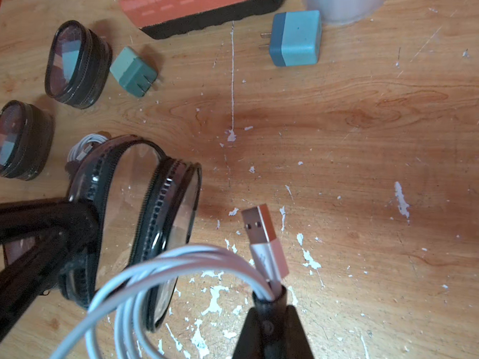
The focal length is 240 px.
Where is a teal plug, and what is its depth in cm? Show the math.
Location: (135, 76)
Edge pixels: (121, 85), (143, 61)
Apparent span = √((143 - 121)² + (85 - 61)²) = 33 px
Actual span ≈ 4.0 cm
Distance from the camera = focal length × actual span / apparent span = 240 × 4.0 / 33 = 29.1 cm
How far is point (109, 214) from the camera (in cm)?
13.0
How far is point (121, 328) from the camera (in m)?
0.086
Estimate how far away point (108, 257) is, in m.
0.134
